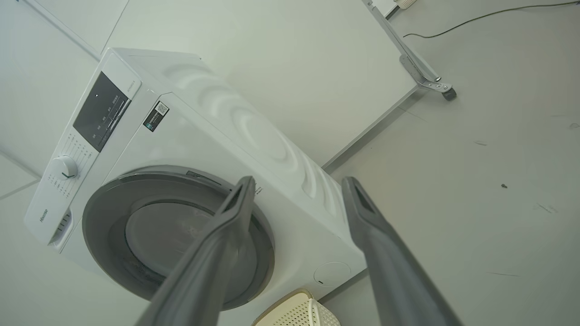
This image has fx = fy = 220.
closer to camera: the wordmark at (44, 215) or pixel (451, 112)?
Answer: The wordmark at (44, 215).
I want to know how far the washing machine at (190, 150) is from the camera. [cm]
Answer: 42.5 cm.
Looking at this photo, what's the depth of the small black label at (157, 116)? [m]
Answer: 0.400 m.
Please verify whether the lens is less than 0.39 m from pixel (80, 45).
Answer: Nope.
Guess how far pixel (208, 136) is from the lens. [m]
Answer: 0.415 m.
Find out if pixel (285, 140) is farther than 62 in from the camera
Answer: Nope.
